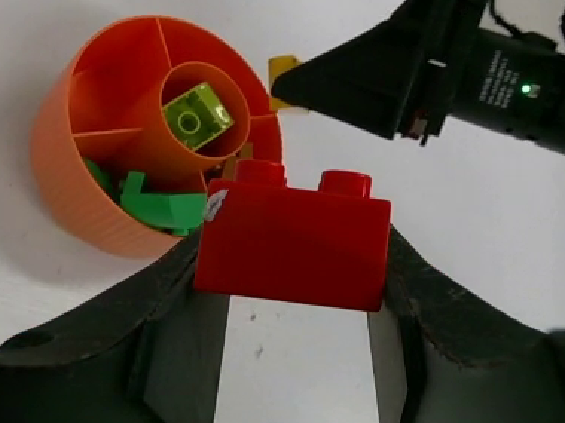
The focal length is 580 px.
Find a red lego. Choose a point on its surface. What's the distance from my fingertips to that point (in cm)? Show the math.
Where the fingertips would meet: pixel (294, 229), depth ≈ 14.9 cm
Red lego: pixel (278, 242), depth ≈ 10.4 cm
Ahead = object depth - fingertip depth = 10.4 - 14.9 = -4.5 cm
Right of the fingertips ≈ -0.1 cm
Down from the fingertips ≈ -0.2 cm
Total distance = sqrt(ahead^2 + right^2 + down^2) = sqrt((-4.5)^2 + (-0.1)^2 + (-0.2)^2) = 4.5 cm
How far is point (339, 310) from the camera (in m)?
0.522
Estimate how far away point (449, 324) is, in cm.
7.9
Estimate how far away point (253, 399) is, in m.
0.440
